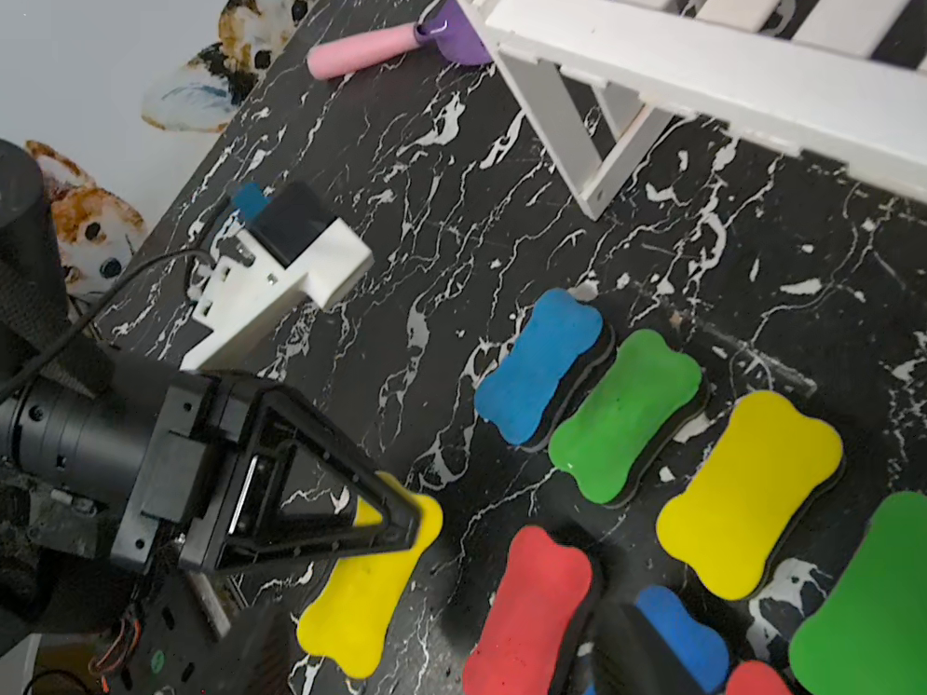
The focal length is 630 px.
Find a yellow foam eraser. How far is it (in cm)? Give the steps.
Position in the image: (776, 455)
Edges: (694, 571), (800, 414)
Apparent size = √((800 − 694)² + (571 − 414)²) = 189 px
Actual size ≈ 6.8 cm
Depth = focal length × actual size ÷ apparent size = 630 × 6.8 ÷ 189 = 22.7 cm
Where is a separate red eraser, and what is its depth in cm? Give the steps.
Position in the image: (514, 673)
Edges: (487, 618), (572, 651)
Apparent size = √((572 − 487)² + (651 − 618)²) = 91 px
Actual size ≈ 3.6 cm
Depth = focal length × actual size ÷ apparent size = 630 × 3.6 ÷ 91 = 24.9 cm
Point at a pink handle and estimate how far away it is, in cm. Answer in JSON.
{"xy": [360, 51], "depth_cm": 49.1}
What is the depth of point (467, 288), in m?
0.366
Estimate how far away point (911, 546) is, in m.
0.204
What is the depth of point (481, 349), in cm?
34.5
